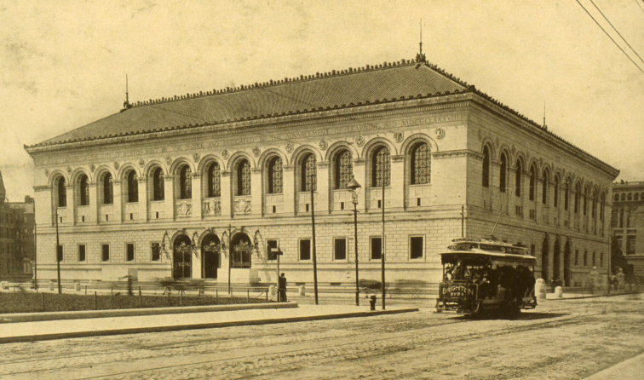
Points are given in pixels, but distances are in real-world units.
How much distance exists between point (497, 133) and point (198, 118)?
2083 centimetres

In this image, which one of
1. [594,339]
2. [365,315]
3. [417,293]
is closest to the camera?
[594,339]

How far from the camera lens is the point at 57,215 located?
4894 centimetres

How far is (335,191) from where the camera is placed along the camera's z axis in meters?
40.9

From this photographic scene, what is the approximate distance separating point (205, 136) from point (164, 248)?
8446 millimetres

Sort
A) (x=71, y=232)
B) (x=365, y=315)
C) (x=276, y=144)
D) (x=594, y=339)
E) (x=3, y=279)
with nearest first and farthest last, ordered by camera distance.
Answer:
(x=594, y=339)
(x=365, y=315)
(x=276, y=144)
(x=71, y=232)
(x=3, y=279)

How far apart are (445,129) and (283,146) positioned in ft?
35.7

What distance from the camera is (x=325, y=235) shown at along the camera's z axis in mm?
40906

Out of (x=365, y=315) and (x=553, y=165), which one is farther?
(x=553, y=165)

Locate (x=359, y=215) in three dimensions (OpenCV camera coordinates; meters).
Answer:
(2.29, 1.52, 40.06)

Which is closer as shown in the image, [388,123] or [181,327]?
[181,327]

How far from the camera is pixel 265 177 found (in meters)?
43.6

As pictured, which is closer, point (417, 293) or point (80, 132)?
point (417, 293)

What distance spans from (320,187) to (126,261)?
1676 centimetres

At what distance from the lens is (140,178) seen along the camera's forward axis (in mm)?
48031

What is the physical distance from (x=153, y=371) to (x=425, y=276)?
27.7 meters

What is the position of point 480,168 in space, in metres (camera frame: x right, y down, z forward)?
(9.06, -1.25, 37.97)

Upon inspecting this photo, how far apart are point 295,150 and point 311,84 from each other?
245 inches

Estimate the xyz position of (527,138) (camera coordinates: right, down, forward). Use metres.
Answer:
(13.79, -3.45, 44.41)

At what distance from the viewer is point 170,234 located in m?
46.7

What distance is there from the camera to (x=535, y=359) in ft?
43.5

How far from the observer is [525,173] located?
44.1 meters

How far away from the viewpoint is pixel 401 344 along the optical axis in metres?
15.1
